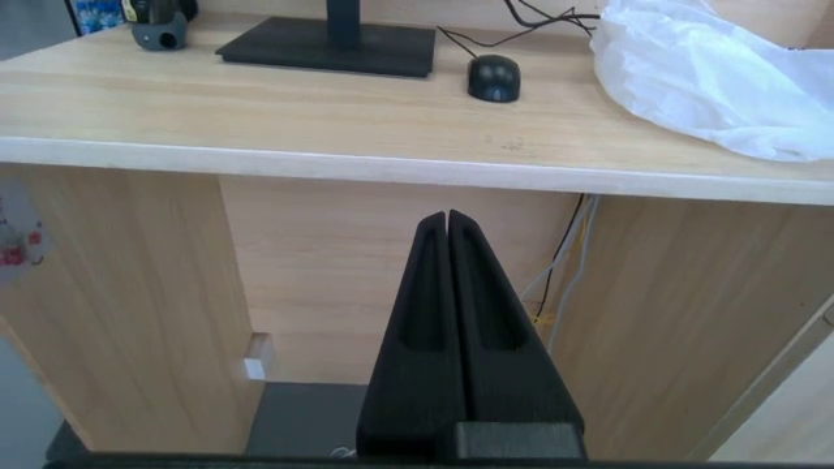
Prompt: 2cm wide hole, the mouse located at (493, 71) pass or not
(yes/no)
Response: No

